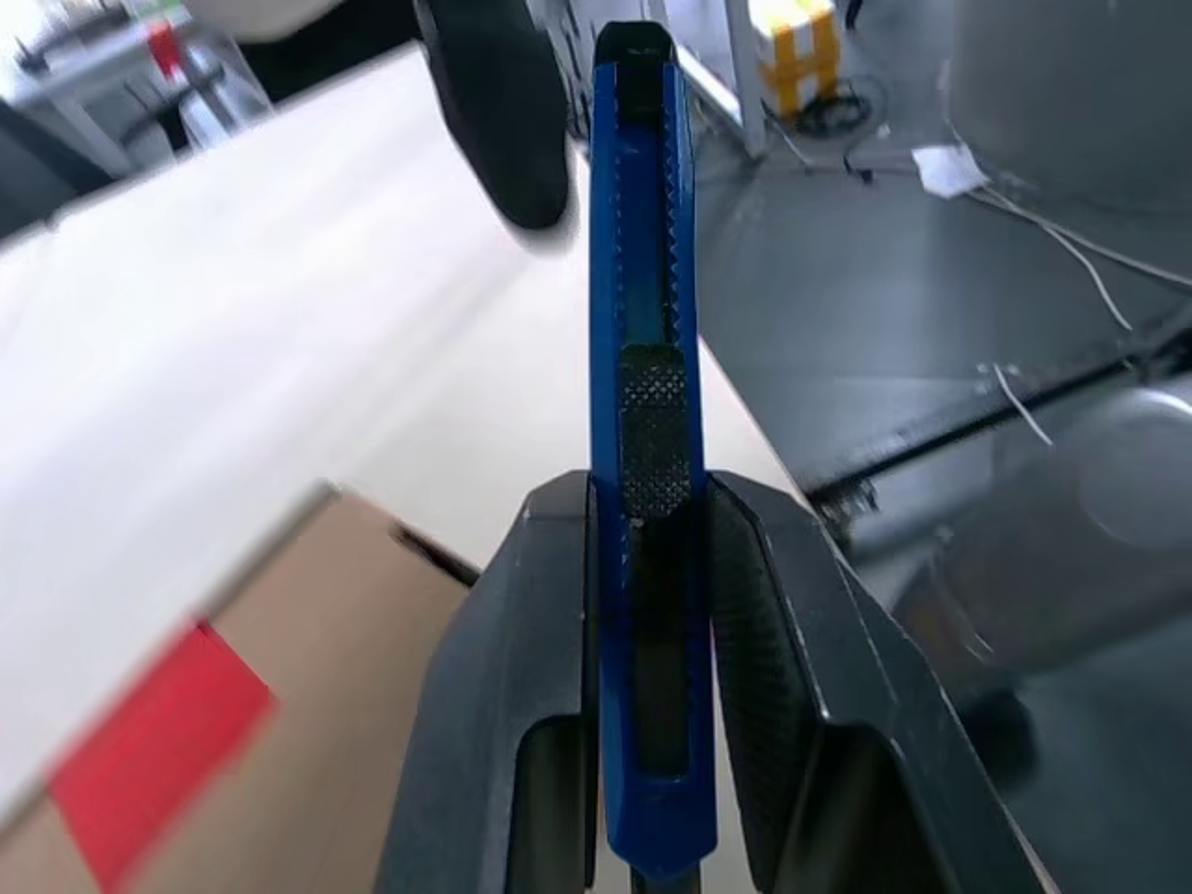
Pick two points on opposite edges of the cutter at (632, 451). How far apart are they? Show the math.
Real size ≈ 1.5 cm
Edge pixels: (590, 453), (703, 450)
Apparent size = √((703 - 590)² + (453 - 450)²) = 113 px
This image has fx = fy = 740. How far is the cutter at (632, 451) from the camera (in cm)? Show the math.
Depth = focal length · real size / apparent size = 740 · 1.5 / 113 = 9.8 cm
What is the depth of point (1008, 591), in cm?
39.4
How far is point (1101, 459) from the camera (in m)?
0.327
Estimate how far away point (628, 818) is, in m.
0.091
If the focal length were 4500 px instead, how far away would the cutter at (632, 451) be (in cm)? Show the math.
Depth = focal length · real size / apparent size = 4500 · 1.5 / 113 = 59.7 cm
